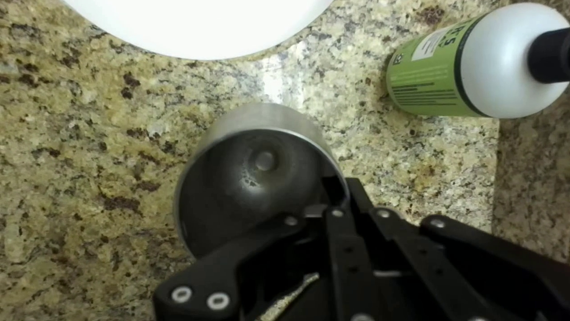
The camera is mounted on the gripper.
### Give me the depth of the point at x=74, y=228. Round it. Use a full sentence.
The distance from the camera to the point at x=74, y=228 is 27cm.

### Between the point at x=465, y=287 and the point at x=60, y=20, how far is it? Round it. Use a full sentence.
A straight line from the point at x=60, y=20 to the point at x=465, y=287 would be 31cm long.

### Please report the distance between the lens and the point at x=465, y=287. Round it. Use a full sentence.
The estimated depth of the point at x=465, y=287 from the camera is 8cm.

